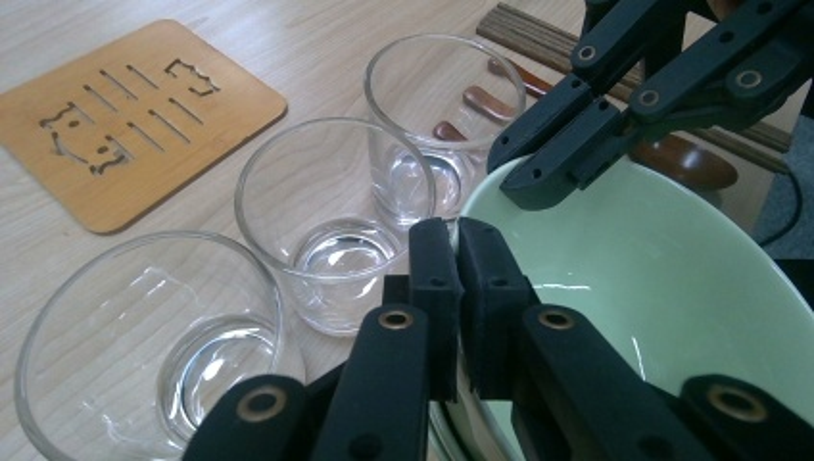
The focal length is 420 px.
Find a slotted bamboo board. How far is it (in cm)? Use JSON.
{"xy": [119, 123], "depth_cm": 26.3}
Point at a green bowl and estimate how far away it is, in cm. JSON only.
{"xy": [632, 254], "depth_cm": 16.7}
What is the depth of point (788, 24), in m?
0.11
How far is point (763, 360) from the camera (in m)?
0.12
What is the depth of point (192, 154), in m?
0.26
